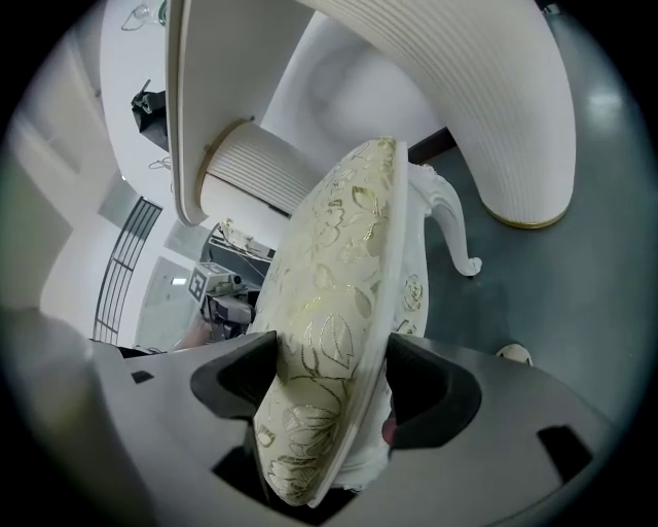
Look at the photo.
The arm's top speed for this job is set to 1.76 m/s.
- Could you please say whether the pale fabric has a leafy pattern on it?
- Yes, the pale fabric has a leafy pattern.
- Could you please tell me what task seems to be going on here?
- Gripping or moving a chair
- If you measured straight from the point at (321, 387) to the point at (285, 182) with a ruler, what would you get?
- Roughly 52.2cm
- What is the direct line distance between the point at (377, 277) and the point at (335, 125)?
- Roughly 83.8cm
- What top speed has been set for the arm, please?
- 1.76 m/s
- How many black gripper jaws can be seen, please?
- There are two black gripper jaws.
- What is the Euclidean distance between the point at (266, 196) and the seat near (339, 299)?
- Roughly 47.5cm
